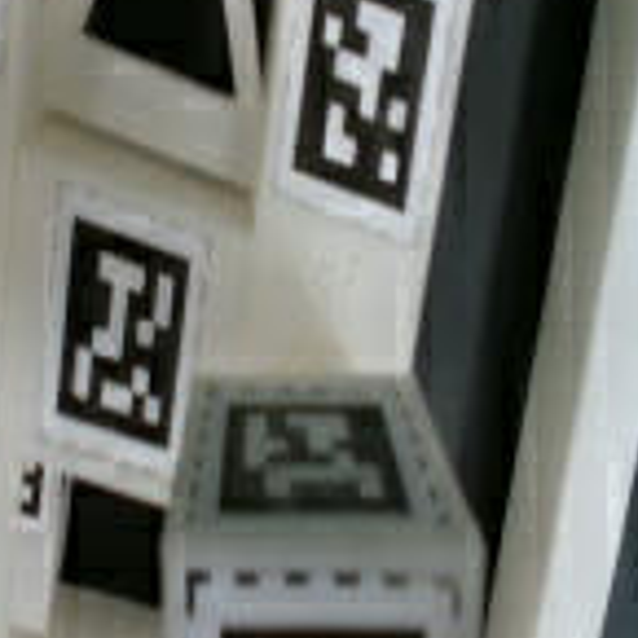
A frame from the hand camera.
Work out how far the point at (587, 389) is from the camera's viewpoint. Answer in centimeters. 20.8 cm
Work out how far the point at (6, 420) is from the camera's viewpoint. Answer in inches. 4.6 in
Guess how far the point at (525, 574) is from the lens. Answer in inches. 8.9 in
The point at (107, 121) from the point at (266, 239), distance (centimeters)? 3.1 cm
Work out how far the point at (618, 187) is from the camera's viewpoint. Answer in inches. 8.0 in
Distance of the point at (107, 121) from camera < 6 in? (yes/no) Yes
